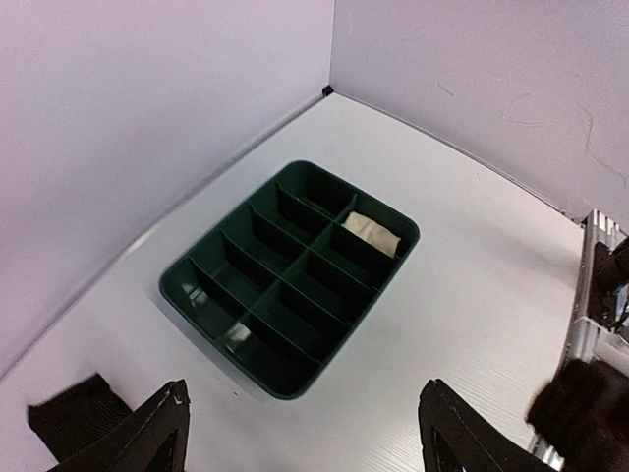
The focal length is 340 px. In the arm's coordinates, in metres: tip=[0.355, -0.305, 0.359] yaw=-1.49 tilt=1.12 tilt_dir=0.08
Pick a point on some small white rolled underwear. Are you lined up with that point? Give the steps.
Small white rolled underwear: at (373, 233)
Going straight down, the gripper lands at: (301, 444)
Error right in the picture ≈ 0.106 m
Error up in the picture ≈ 0.291 m
Picture right, in the arm's axes = (cos(yaw), sin(yaw)) = (cos(-1.49), sin(-1.49)) = (0.081, -0.997)
Picture up, in the arm's axes = (-sin(yaw), cos(yaw)) = (0.997, 0.081)
Move = error right × picture right + error up × picture up = 0.106 × (0.081, -0.997) + 0.291 × (0.997, 0.081) = (0.299, -0.082) m
New position = tip + move = (0.355, -0.305) + (0.299, -0.082) = (0.654, -0.387) m
Length of the move = √(0.299² + (-0.082)²) = 0.310 m
Lined up (within 0.02 m)? 0.310 ≥ 0.02, so no
